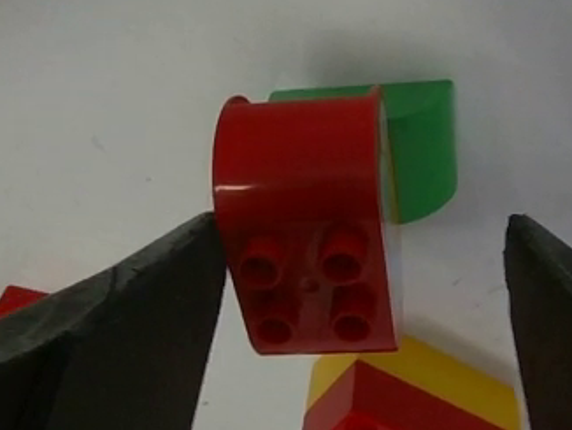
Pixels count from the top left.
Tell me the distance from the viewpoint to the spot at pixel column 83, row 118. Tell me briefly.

19.5 cm or so.

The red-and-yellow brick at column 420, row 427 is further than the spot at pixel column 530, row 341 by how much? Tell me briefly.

Roughly 8.3 cm farther from the camera.

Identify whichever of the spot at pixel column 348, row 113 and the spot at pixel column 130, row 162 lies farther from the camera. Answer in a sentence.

The farther one is the spot at pixel column 130, row 162.

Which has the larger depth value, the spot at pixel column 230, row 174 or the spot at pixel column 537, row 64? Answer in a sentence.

The spot at pixel column 537, row 64, it's more distant.

